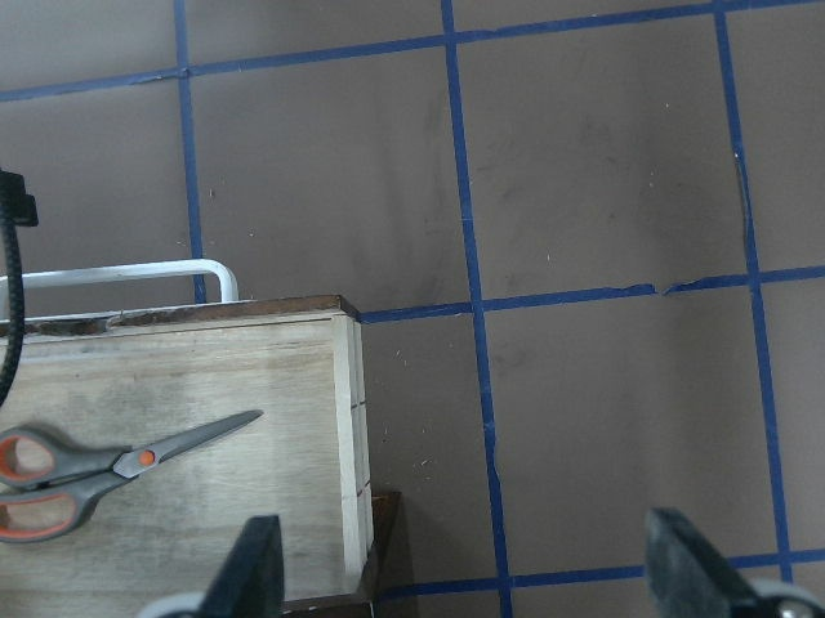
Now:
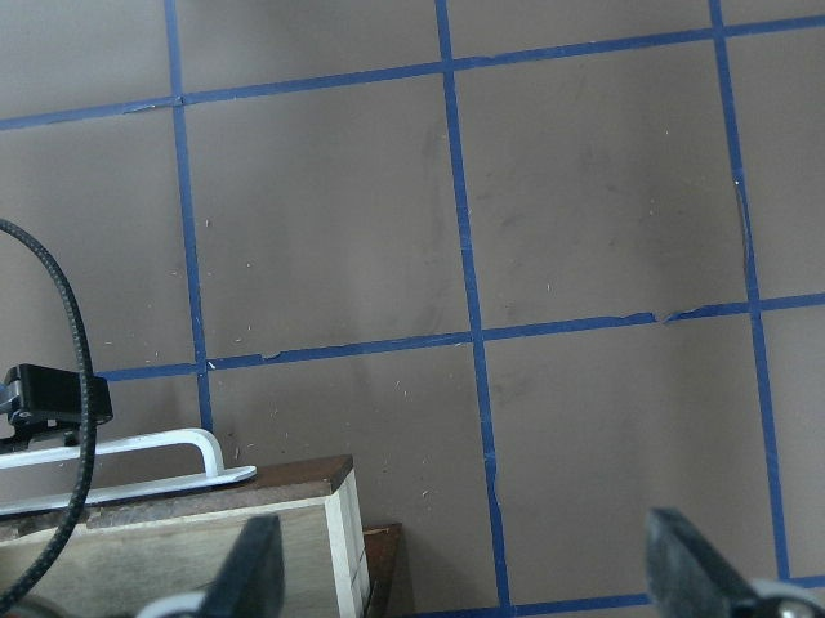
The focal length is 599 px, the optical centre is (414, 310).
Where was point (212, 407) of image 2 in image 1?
hidden
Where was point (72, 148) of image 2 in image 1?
[79, 119]
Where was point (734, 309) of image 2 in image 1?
[733, 281]
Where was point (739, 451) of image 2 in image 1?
[738, 423]
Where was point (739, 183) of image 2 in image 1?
[738, 156]
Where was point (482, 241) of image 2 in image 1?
[483, 212]
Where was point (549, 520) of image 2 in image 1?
[548, 491]
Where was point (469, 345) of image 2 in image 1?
[470, 315]
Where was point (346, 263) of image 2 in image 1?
[347, 233]
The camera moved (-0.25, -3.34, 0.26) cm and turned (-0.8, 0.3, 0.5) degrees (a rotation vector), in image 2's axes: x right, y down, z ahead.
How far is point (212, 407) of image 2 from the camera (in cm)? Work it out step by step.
Same point in image 1: hidden, so can't triangulate
Estimated depth: about 52.9 cm
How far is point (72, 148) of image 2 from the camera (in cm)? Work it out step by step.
Same point in image 1: (79, 119)
Lens distortion: small
Without the rotation = (79, 119) rotated by (0.8, -0.3, -0.5) degrees = (72, 112)
Parallax in y = 112 - 148 = -36 px
Pixels from centre = 112 - 310 = -198 px
Depth = (focal length * move down - pixels from centre * move ahead) / parallax = (599 * (-3.34) - (-198) * 0.26) / (-36) = (-2000.66 - (-51.48)) / (-36) = -1949.18 / (-36) = 54.1 cm
